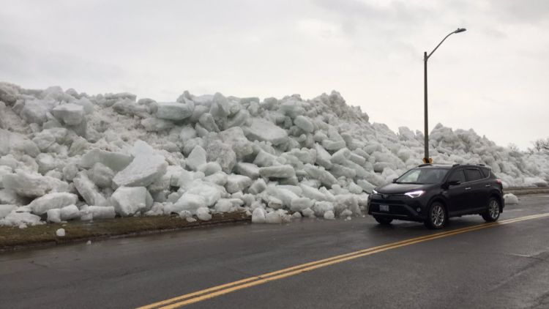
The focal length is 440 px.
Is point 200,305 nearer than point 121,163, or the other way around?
point 200,305

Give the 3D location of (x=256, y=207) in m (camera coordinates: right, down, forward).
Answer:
(-0.61, 1.79, 14.73)

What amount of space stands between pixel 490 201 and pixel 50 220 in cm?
1231

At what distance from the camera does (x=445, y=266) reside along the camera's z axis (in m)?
7.17

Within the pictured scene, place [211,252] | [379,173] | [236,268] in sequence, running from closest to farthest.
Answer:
[236,268] → [211,252] → [379,173]

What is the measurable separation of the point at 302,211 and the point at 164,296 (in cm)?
973

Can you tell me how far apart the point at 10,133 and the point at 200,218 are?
825 centimetres

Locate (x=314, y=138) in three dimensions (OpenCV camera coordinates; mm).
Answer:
(2069, -854, 22609)

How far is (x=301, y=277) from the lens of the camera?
637cm

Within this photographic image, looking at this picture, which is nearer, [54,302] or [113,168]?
[54,302]

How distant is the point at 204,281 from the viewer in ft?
20.4

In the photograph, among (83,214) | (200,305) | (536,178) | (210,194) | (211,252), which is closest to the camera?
(200,305)

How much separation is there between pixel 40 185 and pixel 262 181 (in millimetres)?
7445

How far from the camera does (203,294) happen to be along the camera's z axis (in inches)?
218

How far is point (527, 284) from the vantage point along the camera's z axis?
6.11 m

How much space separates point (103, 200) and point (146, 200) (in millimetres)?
1241

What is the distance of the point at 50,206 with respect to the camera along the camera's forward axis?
1141 cm

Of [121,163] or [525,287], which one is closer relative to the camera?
[525,287]

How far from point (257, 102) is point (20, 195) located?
13282 mm

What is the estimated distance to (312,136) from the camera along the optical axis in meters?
22.3

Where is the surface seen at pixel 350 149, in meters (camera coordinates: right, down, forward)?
(4.16, -0.30, 23.94)

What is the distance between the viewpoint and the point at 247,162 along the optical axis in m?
18.5

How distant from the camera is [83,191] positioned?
509 inches
